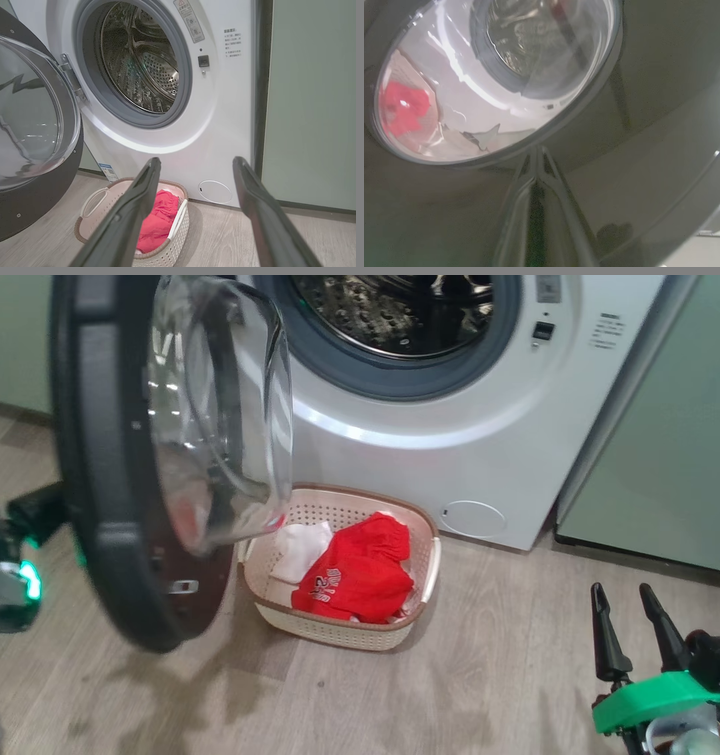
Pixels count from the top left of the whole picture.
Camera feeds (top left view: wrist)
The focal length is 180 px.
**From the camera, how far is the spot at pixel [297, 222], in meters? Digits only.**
0.518

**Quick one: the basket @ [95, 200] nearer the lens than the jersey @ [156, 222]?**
no

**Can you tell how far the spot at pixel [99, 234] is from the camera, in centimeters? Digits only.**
6.3

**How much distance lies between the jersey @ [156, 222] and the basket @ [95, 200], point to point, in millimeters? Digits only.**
235

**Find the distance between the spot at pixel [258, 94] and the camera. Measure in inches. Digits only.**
15.0

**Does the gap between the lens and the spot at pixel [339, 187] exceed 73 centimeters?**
no

